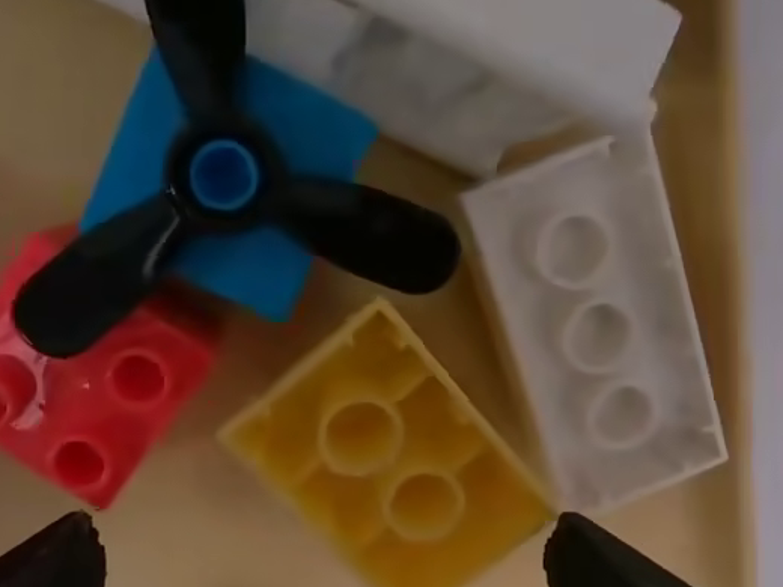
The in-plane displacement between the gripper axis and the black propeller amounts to one centimetre to the left and six centimetres up.
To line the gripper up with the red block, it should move four centimetres to the left and three centimetres up.
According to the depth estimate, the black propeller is eight centimetres from the camera.
